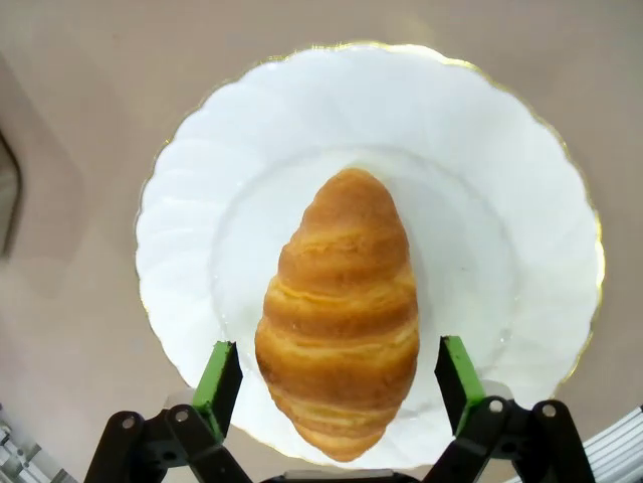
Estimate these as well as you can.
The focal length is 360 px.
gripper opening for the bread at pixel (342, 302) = 2.4 inches
